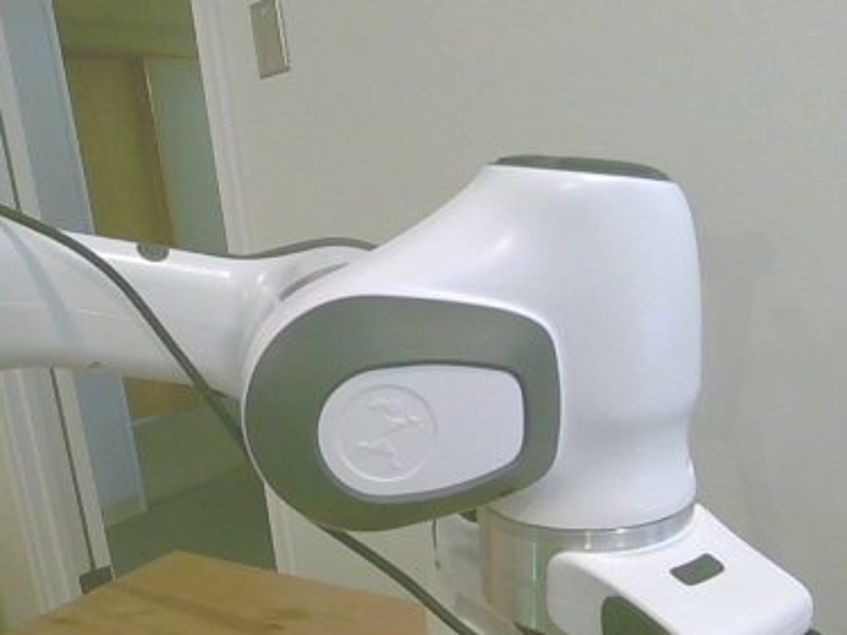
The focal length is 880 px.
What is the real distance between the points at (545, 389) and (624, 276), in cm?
4.6
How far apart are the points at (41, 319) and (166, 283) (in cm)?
5.6
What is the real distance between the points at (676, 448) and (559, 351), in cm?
6.4
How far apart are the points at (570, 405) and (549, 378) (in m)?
0.018
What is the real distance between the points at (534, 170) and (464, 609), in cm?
22.1
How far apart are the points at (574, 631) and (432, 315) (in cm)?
13.4
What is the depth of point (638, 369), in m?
0.304
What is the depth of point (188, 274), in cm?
39.7
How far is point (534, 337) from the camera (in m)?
0.292
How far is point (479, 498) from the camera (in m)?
0.310
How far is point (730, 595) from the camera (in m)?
0.310
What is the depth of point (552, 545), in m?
0.331
